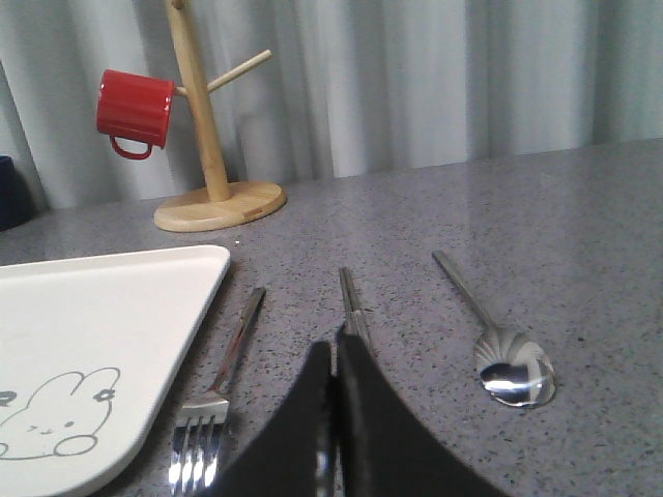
**For this image, is the camera closer to the point at (332, 257) or not, when compared with the point at (539, 418)?**
no

**What's the distance from my viewpoint to the point at (530, 119)? A rough figure will do.**
about 25 inches

**depth of the point at (128, 439)
A rough figure will do.**
about 9 inches

**What depth does the camera see the point at (434, 463) at? A rough figure will do.**
about 3 inches

